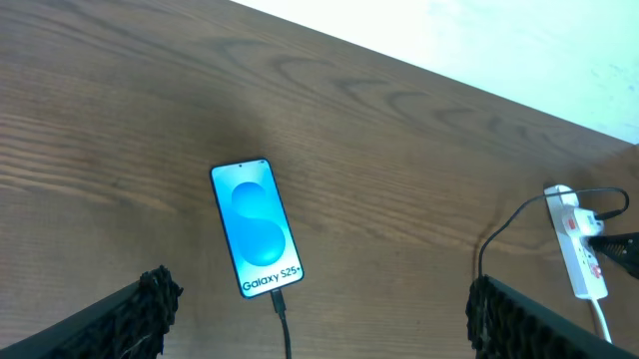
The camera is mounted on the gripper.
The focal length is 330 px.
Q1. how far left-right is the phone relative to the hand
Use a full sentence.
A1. Measured sideways from the fingers, the position of the phone is 0.067 meters left.

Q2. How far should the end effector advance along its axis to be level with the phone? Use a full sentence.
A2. Only counting the approach direction, the phone is forward of the fingertip plane by 0.225 meters.

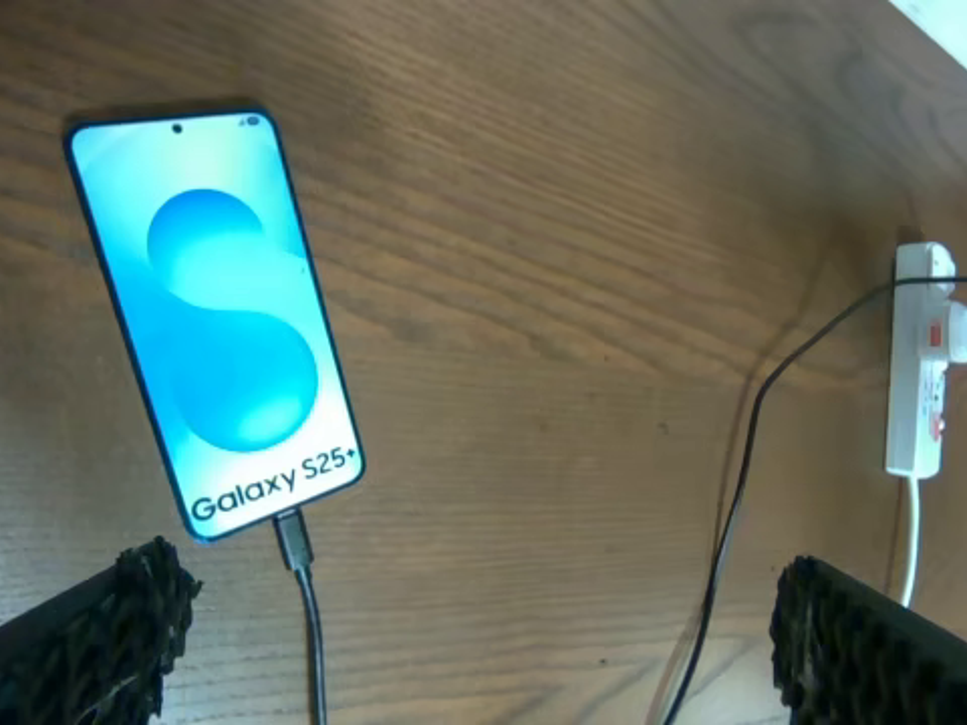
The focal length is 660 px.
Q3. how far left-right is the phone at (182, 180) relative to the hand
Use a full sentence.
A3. Measured sideways from the fingers, the position of the phone is 0.109 meters left.

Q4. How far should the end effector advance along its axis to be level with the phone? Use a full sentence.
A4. Only counting the approach direction, the phone is forward of the fingertip plane by 0.172 meters.

